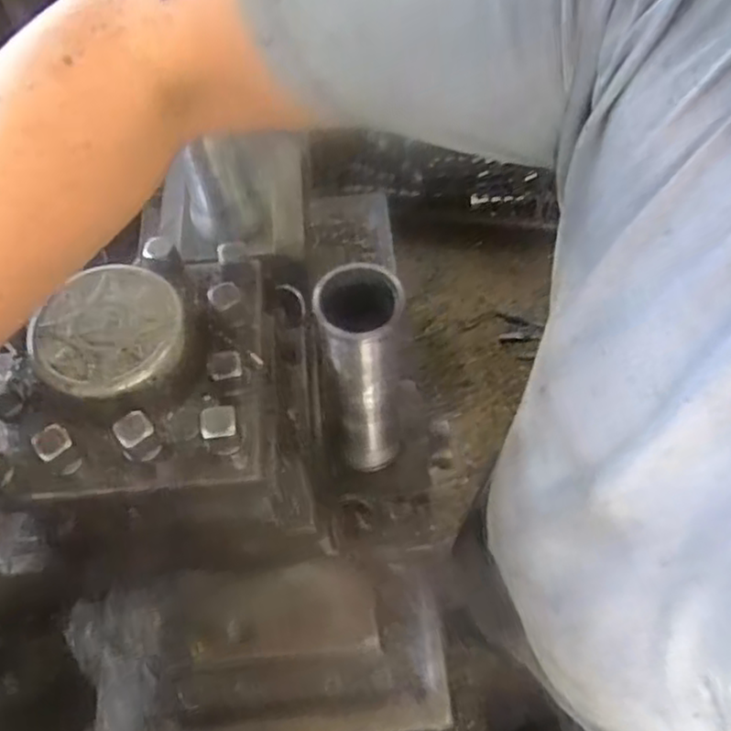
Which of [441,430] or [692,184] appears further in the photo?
[441,430]

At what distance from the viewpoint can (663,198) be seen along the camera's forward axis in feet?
0.738

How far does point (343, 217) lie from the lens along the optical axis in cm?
71.3

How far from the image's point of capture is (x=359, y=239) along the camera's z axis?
0.691 metres

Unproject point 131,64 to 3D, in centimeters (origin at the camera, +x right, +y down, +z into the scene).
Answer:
(-9.1, -11.7, 27.9)

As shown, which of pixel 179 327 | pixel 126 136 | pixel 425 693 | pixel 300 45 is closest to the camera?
pixel 300 45

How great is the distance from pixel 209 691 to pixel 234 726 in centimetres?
3.0

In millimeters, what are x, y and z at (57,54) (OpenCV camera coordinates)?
(-119, -120, 277)

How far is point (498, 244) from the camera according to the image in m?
1.781

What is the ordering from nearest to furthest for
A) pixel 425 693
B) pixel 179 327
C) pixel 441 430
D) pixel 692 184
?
pixel 692 184
pixel 179 327
pixel 425 693
pixel 441 430

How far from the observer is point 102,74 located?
0.918 feet

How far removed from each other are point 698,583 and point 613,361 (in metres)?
0.094

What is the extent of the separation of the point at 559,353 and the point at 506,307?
54.80 inches

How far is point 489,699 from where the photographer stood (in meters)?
1.301

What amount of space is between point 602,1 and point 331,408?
403mm

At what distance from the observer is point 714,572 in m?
0.269

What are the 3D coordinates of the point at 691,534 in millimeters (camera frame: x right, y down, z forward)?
(125, 65, 275)

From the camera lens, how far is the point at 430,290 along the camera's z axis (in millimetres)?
1719

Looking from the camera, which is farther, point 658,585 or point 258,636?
point 258,636

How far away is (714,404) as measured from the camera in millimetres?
240

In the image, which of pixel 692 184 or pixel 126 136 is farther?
pixel 126 136

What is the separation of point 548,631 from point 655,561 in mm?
121

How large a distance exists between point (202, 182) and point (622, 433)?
0.360 meters
